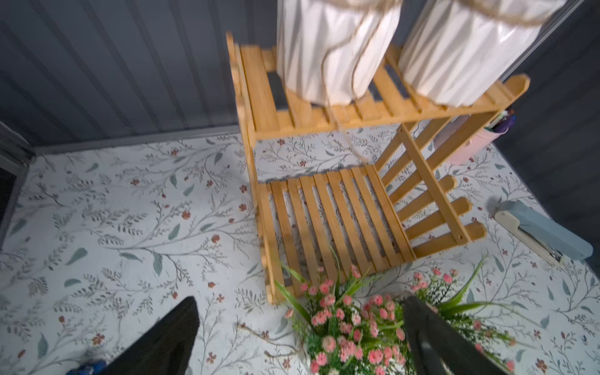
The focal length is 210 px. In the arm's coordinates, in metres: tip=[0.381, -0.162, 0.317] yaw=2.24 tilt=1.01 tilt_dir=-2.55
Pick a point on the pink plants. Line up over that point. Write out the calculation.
Pink plants: pixel (351, 325)
Spot straight below the gripper: (276, 317)
Gap right in the image: about 0.077 m
Gap up in the image: about -0.010 m
Image right, in the arm's axes = (cos(yaw), sin(yaw)) = (cos(2.24), sin(2.24)) = (-0.620, 0.784)
Image up, in the arm's axes = (-sin(yaw), cos(yaw)) = (-0.784, -0.620)
Move = gap right * image right + gap up * image up = 0.077 * (-0.620, 0.784) + (-0.010) * (-0.784, -0.620) = (-0.040, 0.067) m
Target = tip + move = (0.381, -0.162) + (-0.040, 0.067) = (0.341, -0.095) m
Length of the move = sqrt((-0.040)^2 + 0.067^2) = 0.078 m
Already lined up (within 0.02 m)? 0.078 >= 0.02, so no
